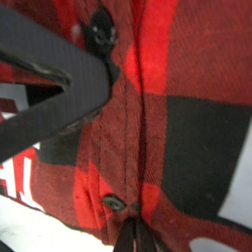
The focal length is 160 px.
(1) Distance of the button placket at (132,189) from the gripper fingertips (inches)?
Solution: From the fingertips, the distance to the button placket at (132,189) comes to 1.2 inches.
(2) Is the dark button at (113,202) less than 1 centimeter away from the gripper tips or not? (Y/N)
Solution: N
